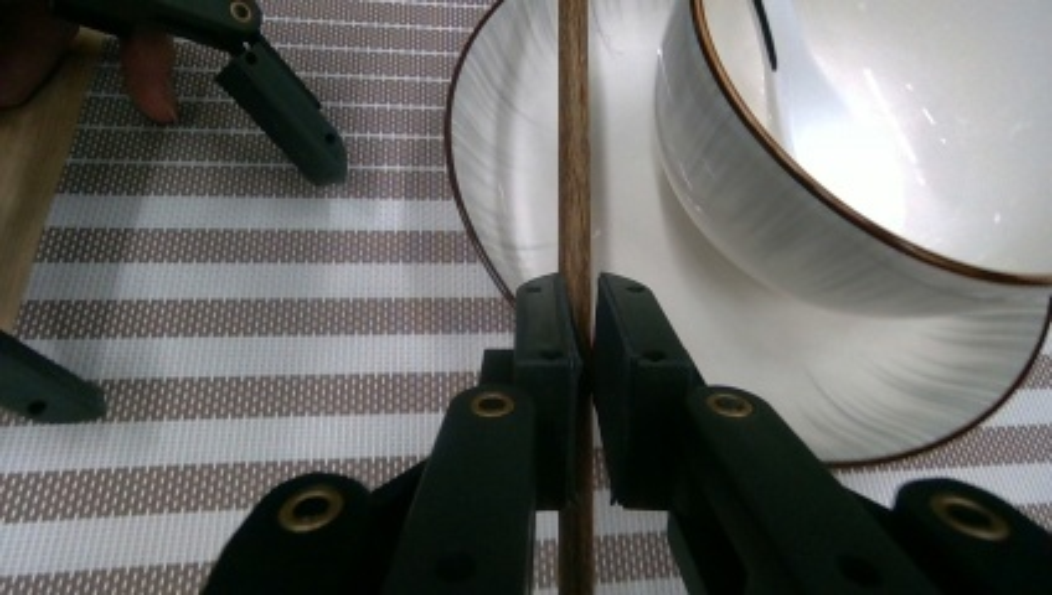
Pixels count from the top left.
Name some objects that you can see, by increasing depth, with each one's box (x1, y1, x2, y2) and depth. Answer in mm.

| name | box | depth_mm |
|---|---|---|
| white plate | [447, 0, 1050, 461] | 153 |
| white bowl | [657, 0, 1052, 315] | 157 |
| white spoon | [754, 0, 916, 228] | 159 |

